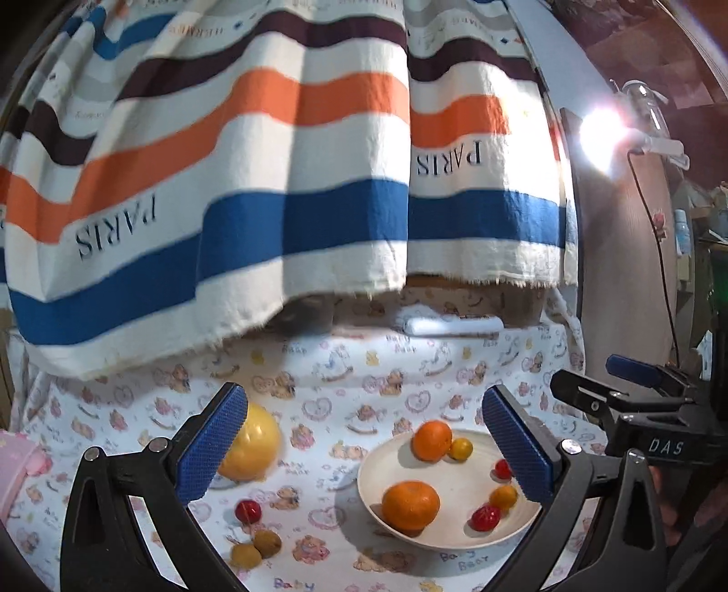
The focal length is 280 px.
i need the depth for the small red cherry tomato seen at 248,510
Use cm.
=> 18.4 cm
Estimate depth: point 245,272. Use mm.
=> 209 mm
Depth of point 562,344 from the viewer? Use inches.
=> 16.0 in
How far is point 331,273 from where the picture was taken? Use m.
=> 0.280 m
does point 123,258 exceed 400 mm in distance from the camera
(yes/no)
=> No
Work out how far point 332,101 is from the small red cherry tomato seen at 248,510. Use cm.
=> 41.9 cm
